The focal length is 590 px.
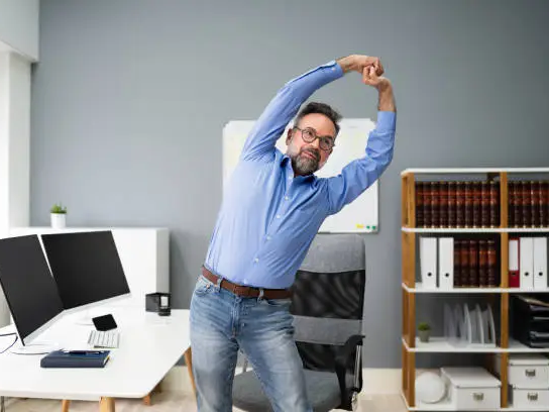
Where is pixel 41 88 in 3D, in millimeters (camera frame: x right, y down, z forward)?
(-1703, -861, 4270)

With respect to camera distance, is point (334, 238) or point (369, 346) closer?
point (334, 238)

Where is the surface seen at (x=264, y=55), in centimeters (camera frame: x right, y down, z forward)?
(-7, -108, 420)

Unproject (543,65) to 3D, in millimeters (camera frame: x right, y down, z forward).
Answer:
(1883, -986, 4157)

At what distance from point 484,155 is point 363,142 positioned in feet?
2.80

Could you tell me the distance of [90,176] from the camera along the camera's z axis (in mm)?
4247

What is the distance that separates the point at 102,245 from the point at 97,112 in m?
1.66

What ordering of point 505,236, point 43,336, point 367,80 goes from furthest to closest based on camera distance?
point 505,236 > point 43,336 > point 367,80

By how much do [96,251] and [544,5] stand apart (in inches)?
136

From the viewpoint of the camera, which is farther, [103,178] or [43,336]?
[103,178]

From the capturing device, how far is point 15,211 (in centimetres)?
408

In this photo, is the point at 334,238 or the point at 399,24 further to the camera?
the point at 399,24

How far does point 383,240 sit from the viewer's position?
414 centimetres

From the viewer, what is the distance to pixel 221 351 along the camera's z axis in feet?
6.20

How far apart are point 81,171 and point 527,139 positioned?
3184mm

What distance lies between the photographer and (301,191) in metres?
1.96

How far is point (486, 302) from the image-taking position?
4.10m

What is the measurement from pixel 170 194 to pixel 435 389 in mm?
2209

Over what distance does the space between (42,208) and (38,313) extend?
7.17 ft

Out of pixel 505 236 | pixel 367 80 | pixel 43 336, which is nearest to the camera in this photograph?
pixel 367 80

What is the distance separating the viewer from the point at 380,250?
4141 mm

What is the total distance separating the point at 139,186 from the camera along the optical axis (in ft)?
13.9

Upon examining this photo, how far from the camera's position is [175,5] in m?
4.23
